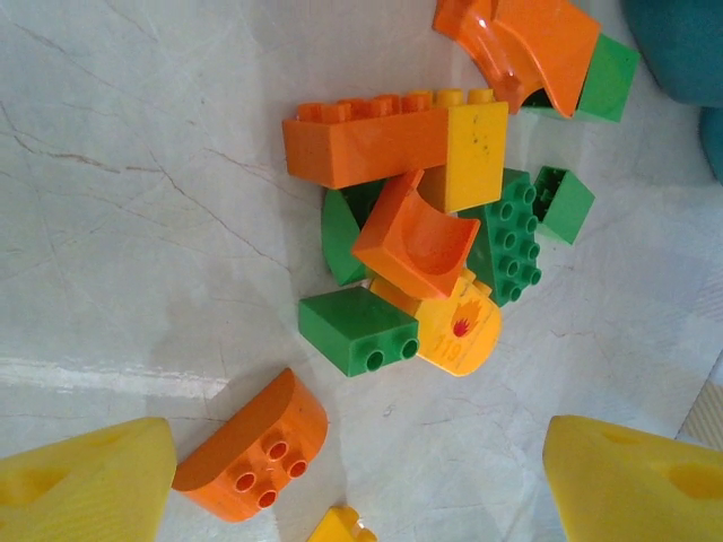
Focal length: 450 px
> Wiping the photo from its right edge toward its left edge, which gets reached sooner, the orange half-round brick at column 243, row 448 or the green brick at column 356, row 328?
the green brick
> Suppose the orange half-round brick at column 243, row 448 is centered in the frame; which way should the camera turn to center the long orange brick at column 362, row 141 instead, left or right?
right
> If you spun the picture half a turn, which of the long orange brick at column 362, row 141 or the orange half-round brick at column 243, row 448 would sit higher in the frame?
the orange half-round brick
